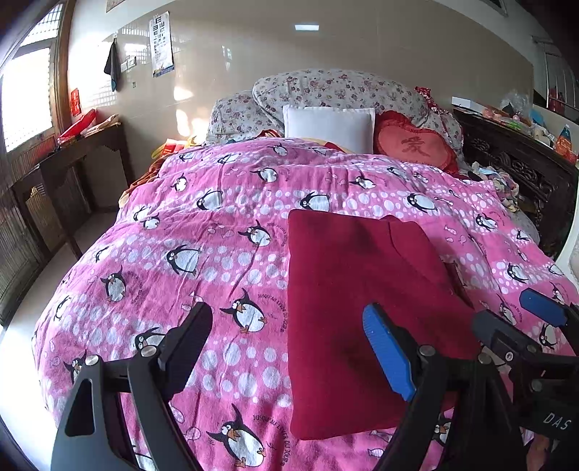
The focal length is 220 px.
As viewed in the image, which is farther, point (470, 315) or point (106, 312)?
point (106, 312)

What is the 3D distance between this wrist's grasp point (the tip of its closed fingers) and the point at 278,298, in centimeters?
12.4

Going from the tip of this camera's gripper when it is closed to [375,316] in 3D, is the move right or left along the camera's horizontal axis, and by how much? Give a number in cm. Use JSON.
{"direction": "right", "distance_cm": 4.2}

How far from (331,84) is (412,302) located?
3.402 ft

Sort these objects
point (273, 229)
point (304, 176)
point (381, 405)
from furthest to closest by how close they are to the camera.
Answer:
1. point (304, 176)
2. point (273, 229)
3. point (381, 405)

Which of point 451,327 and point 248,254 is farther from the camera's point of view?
point 248,254

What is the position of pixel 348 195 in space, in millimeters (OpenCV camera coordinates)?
(107, -85, 381)

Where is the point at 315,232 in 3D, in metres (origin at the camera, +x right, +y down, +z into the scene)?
(0.031, -0.012, 0.251)

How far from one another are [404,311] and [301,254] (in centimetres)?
11.5

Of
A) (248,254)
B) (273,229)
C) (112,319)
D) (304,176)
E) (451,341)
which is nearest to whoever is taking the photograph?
(451,341)

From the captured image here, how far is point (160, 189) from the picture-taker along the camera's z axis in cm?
42.8

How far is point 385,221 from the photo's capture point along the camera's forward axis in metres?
0.264

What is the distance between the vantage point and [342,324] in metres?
0.157

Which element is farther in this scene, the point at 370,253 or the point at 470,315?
the point at 370,253

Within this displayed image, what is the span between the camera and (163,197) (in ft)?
1.392

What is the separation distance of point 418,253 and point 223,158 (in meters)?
0.427

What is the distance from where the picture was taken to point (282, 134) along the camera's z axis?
901mm

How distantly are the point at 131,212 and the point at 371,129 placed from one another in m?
0.927

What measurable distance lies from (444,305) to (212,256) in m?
0.282

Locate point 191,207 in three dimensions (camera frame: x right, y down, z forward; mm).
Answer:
(-179, -67, 381)

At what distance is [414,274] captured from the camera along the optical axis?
184 millimetres

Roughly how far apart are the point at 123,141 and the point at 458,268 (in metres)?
2.080

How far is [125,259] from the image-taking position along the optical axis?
267mm

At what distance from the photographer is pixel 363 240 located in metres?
0.241

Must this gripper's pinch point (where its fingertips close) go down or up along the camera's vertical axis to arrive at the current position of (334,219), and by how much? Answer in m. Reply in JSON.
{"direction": "up", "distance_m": 0.065}

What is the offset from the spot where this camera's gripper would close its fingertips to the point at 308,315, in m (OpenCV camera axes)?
(0.017, 0.023, 0.040)

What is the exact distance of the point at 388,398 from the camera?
10.6 cm
